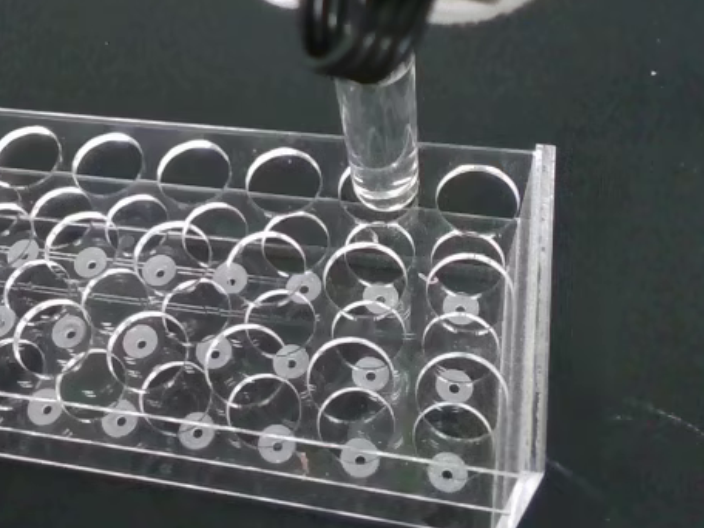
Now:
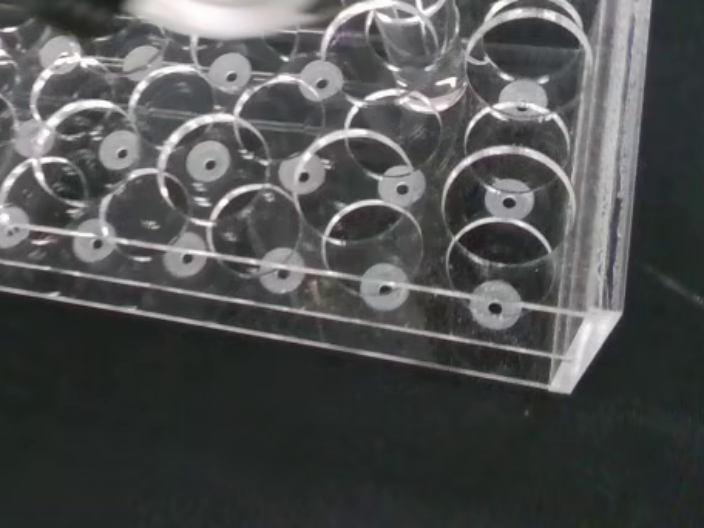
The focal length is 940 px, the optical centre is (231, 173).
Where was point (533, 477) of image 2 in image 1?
out of view
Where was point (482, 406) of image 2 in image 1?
out of view
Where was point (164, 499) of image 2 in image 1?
out of view
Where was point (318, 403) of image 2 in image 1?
out of view
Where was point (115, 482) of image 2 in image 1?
out of view
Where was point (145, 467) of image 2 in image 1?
out of view
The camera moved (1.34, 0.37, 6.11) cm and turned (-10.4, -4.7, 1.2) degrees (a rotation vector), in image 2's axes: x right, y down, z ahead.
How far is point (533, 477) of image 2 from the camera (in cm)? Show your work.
In image 1: out of view, so can't triangulate
Depth by eye: about 19.3 cm
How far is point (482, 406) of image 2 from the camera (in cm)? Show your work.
In image 1: out of view, so can't triangulate
Depth by eye: about 20.0 cm
